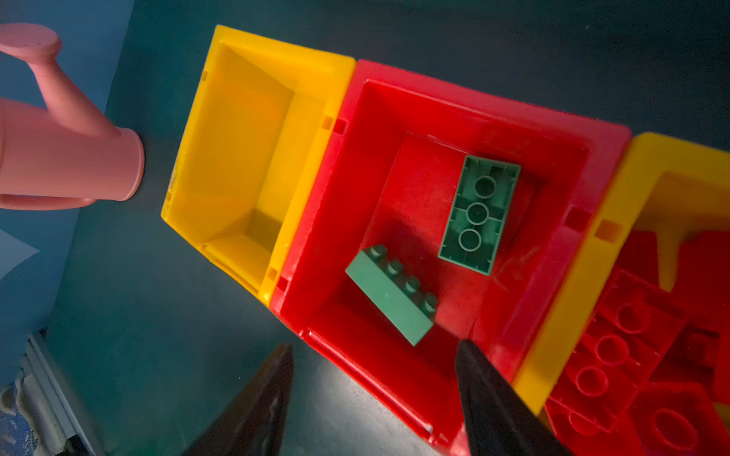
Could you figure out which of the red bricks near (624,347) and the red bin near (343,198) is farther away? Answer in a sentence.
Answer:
The red bin is deeper.
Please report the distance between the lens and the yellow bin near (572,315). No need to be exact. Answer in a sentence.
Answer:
I'd estimate 102 mm.
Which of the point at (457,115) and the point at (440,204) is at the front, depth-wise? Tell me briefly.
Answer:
The point at (457,115), I think.
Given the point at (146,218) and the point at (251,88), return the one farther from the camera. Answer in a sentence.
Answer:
The point at (146,218) is further.
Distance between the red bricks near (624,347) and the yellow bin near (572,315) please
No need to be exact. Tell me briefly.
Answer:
About 32 mm apart.
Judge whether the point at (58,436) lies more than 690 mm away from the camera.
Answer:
no
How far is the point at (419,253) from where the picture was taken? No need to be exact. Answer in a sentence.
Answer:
Its depth is about 192 mm.
